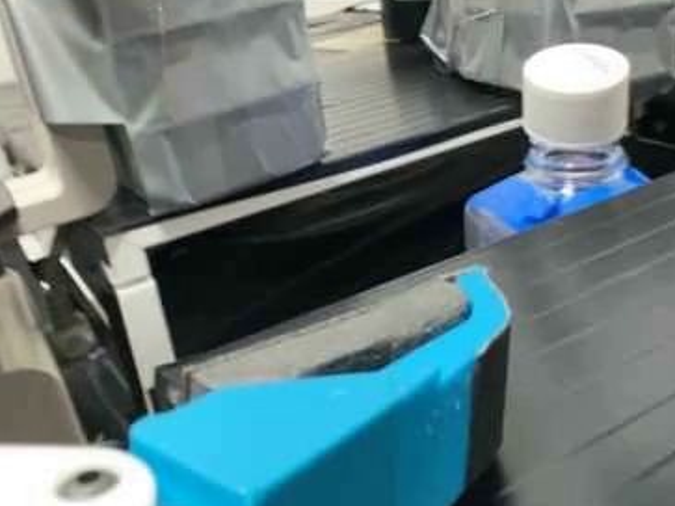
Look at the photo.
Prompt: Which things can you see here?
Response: A blue part with a dark pad, a white-capped bottle, grey wrapped packages and black belt-like surfaces with a pale edge.

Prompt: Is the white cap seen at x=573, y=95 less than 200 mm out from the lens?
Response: no

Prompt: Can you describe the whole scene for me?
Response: A bright blue part with a dark pad sits in the foreground beside a black, ridged surface. Behind that surface is a clear bottle with a white cap and something blue on it. Grey plastic-wrapped packages rest on another dark surface in the background.

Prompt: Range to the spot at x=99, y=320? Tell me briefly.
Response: 387 mm, roughly.

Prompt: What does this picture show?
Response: It shows a close view of a blue and black gripper part near dark, belt-like surfaces, with a capped bottle and grey wrapped packages nearby.

